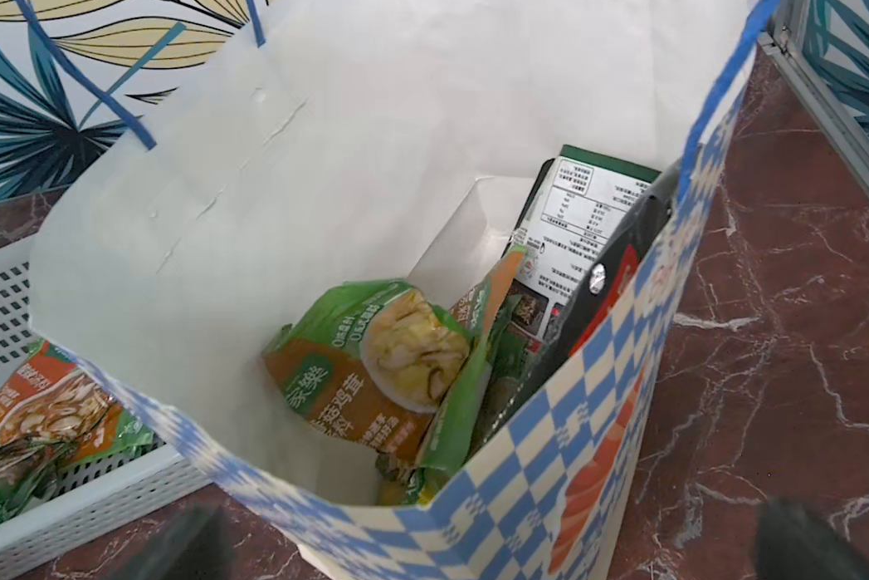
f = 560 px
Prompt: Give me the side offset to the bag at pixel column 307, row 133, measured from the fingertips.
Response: 10.6 cm to the left

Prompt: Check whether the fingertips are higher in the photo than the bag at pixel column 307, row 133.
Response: no

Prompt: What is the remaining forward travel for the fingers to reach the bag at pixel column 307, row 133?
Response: 24.2 cm

